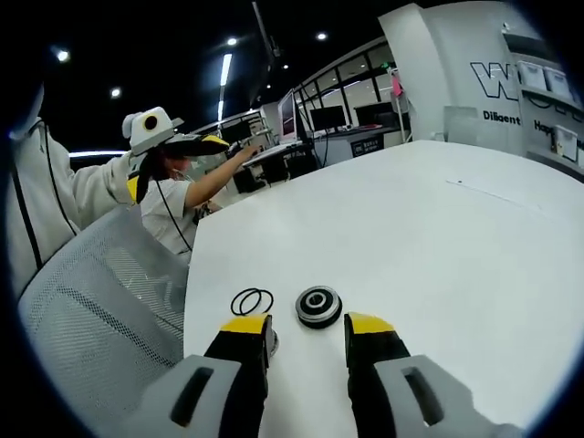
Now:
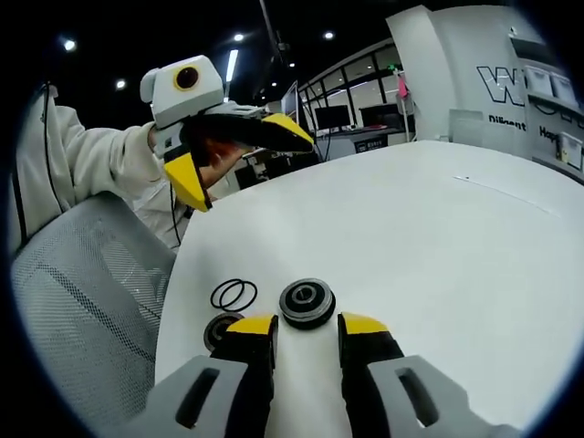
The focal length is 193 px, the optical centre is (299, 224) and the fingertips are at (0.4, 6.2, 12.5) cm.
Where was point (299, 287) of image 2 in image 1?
[312, 294]
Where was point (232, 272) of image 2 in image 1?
[246, 281]
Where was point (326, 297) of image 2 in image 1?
[334, 301]
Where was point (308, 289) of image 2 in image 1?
[319, 295]
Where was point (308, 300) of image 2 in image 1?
[320, 305]
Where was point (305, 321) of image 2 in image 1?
[317, 321]
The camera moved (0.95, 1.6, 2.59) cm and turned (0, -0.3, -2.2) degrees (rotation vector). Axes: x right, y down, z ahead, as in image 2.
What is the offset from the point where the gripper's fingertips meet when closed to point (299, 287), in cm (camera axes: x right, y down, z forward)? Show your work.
Same point in image 1: (312, 294)
Lens distortion: small
Corrected for the turn = (312, 294) rotated by (0, 0.3, 2.2) degrees = (310, 294)
Shift in x = 310 - 299 = 11 px
Pixels from centre = 310 - 299 = 11 px
Depth = (focal length × move right - pixels from centre × move ahead) / shift = (193 × 0.95 - 11 × 2.59) / 11 = (183.35 - 28.49) / 11 = 154.86 / 11 = 14.1 cm
Right of the camera ≈ 0.0 cm
Down from the camera ≈ 4.8 cm
From the fingertips = (right, down, depth) - fingertips = (0.0, 4.8, 14.1) - (0.4, 6.2, 12.5) = (-0.4, -1.4, 1.6) cm
Between the fingers? maybe
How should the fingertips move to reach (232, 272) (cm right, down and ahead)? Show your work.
Same point in image 1: (246, 281)
Lens distortion: too large to triangulate
Estimated depth ≈ 22.0 cm
Right of the camera ≈ -8.2 cm
Down from the camera ≈ 5.9 cm
From the fingertips = (right, down, depth) - fingertips = (-8.2, 5.9, 22.0) - (0.4, 6.2, 12.5) = (-8.6, -0.3, 9.5) cm
Between the fingers? no
